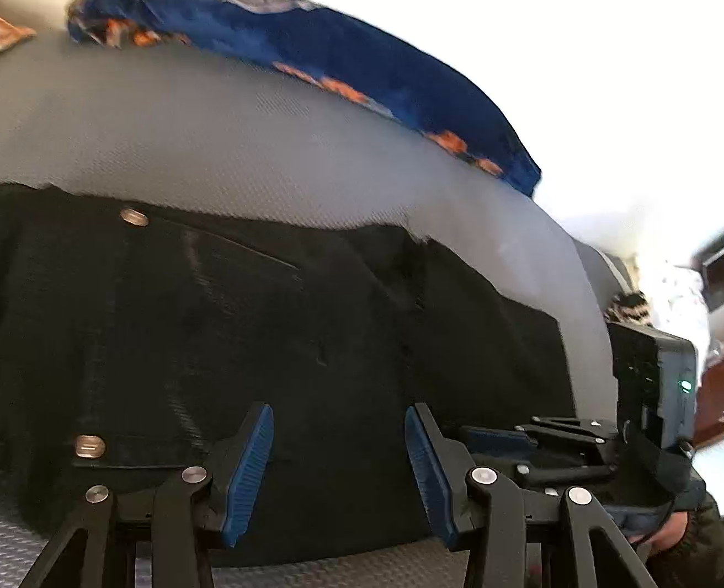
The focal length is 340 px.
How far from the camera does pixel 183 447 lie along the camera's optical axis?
0.402 ft

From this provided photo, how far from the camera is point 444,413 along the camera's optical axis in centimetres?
22.2

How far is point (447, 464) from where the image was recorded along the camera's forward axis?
79mm

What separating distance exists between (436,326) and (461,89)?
16.07 inches

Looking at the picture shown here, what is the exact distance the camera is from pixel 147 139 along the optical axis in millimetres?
213

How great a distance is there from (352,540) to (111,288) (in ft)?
0.609

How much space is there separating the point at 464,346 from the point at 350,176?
189 millimetres

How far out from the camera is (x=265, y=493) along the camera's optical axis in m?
0.139

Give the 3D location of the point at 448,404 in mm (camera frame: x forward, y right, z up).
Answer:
(229, 63, -77)

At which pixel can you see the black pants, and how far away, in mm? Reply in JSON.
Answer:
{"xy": [248, 345], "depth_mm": 163}

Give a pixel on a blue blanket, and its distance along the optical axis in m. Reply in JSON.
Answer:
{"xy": [369, 69], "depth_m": 0.394}

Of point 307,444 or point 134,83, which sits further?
point 134,83

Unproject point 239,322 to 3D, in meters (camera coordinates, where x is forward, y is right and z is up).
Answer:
(0.164, -0.062, -0.014)

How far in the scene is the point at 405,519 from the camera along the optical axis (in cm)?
17.2

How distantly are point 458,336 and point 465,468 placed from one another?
7.65 inches

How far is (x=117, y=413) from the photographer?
111mm

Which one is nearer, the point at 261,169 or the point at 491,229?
the point at 261,169

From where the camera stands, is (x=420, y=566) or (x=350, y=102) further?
(x=350, y=102)

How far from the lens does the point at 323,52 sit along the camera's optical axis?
14.36 inches
